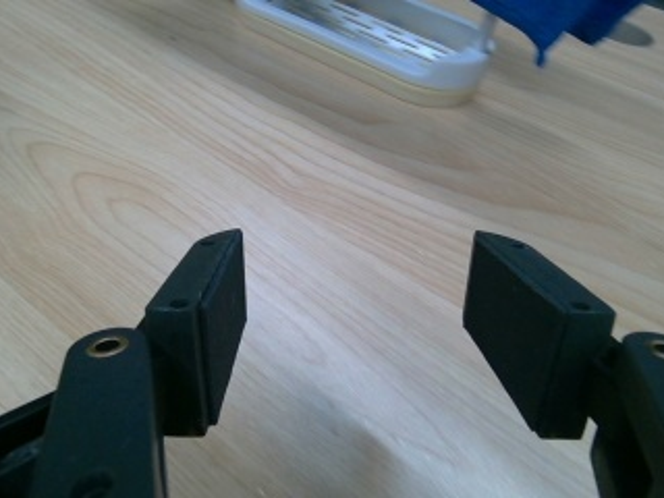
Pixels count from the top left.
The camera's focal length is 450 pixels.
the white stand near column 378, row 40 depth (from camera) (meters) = 0.267
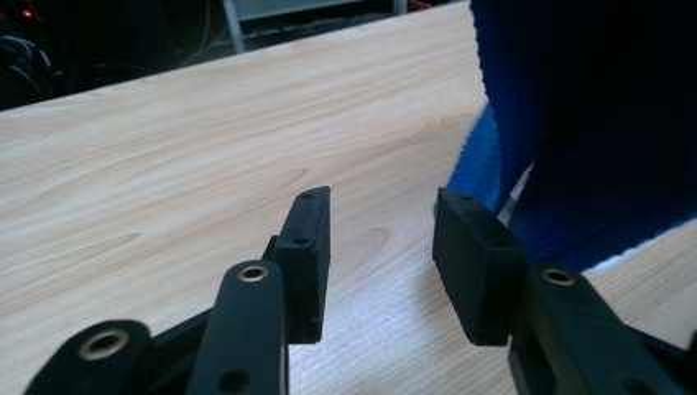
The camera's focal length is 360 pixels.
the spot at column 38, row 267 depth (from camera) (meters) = 0.173
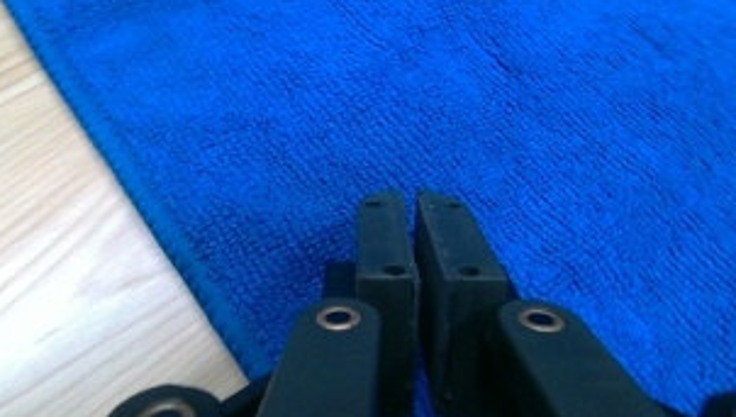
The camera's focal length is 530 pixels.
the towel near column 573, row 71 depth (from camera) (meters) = 0.175
